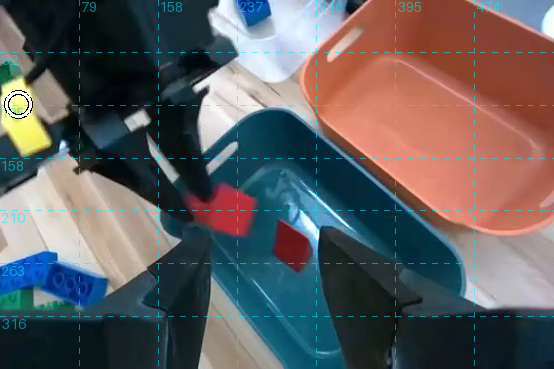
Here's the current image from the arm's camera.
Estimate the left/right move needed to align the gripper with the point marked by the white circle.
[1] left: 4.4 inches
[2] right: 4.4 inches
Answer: 1
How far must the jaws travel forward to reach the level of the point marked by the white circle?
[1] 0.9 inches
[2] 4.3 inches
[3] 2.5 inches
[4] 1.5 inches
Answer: 3
